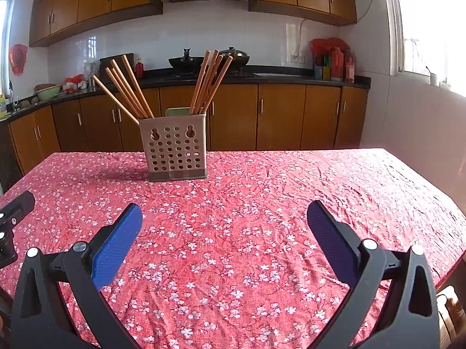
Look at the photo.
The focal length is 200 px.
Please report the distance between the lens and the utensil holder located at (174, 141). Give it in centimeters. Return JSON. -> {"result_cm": 38.5}
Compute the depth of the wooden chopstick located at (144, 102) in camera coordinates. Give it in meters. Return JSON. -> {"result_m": 0.333}
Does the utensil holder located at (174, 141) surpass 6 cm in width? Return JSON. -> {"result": true}
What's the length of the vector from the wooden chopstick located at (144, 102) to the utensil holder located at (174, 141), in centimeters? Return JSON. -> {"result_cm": 9.9}
